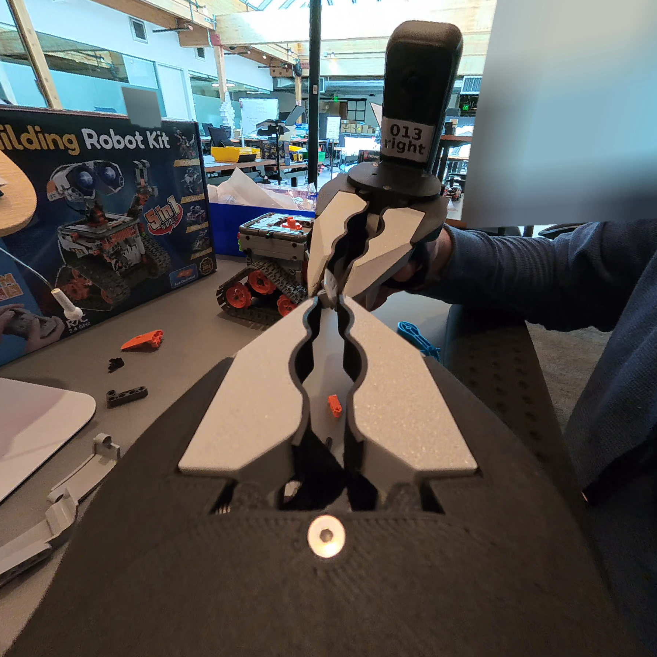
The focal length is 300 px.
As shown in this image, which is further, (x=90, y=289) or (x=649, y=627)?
(x=90, y=289)

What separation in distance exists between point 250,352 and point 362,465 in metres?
0.049

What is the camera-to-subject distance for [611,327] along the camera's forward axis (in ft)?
1.163

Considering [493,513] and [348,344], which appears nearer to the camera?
[493,513]

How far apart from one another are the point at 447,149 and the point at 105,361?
3320mm

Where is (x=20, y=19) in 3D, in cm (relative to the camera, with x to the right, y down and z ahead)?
(-412.7, -413.9, 403.8)

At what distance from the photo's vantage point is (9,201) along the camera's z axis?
0.716ft

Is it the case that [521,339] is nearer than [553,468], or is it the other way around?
[553,468]

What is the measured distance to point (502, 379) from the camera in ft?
0.974

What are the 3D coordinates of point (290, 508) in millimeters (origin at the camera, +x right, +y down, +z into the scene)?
(-25, 120, 197)

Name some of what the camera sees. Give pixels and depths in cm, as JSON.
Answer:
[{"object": "large dark kit box", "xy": [90, 225], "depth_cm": 34.0}, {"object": "part-built tracked model", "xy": [270, 260], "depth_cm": 38.8}, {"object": "small orange pin", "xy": [335, 405], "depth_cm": 27.5}, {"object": "black holed beam", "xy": [127, 397], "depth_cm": 27.4}]

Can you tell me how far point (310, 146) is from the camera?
1.505 metres

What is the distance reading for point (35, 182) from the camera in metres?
0.289

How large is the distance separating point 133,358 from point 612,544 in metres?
0.437

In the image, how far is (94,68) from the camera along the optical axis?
5039mm

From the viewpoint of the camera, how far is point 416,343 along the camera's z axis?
1.180 feet

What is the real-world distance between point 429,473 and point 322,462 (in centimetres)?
17.1

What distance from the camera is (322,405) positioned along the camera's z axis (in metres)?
0.285
